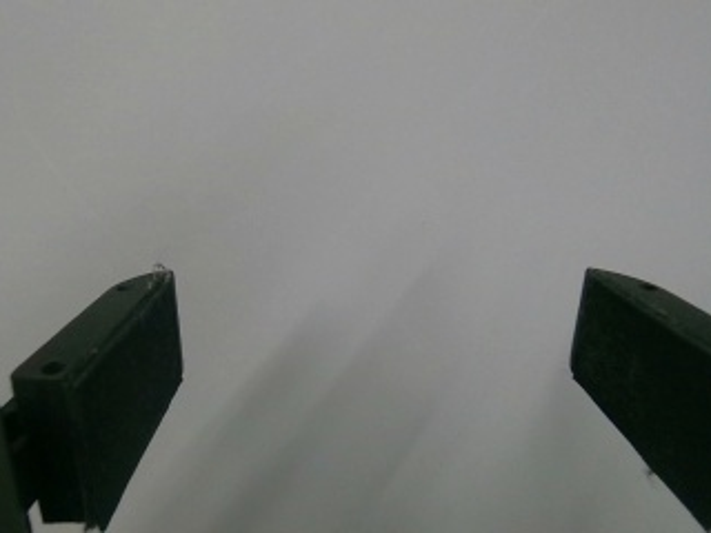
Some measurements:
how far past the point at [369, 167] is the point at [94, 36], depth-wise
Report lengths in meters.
0.033
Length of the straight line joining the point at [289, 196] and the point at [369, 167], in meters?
0.030
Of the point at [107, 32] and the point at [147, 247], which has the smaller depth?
point at [147, 247]
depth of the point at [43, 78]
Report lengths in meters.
0.193
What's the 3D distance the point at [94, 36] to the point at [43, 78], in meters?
0.030
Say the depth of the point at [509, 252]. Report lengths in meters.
0.157
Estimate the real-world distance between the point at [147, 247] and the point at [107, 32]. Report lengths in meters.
0.117
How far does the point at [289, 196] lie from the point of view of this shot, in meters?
0.166
